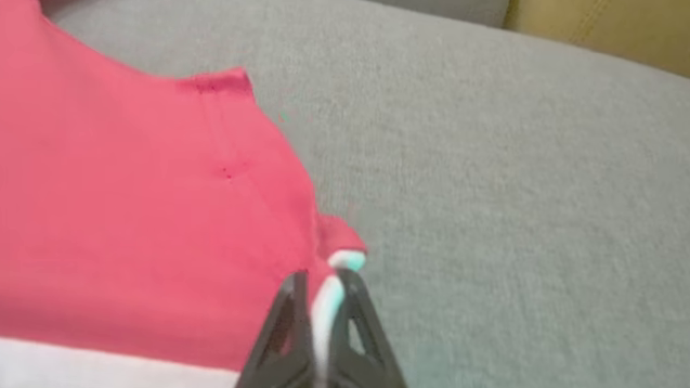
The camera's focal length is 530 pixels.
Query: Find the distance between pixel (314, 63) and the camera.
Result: Approximately 0.241 m.
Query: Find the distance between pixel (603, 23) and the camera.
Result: Approximately 0.441 m.
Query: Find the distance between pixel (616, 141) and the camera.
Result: Approximately 0.260 m.
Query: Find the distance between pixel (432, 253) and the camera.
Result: Approximately 0.188 m.
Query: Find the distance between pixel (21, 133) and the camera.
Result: Approximately 0.159 m.
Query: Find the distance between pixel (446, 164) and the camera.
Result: Approximately 0.219 m.
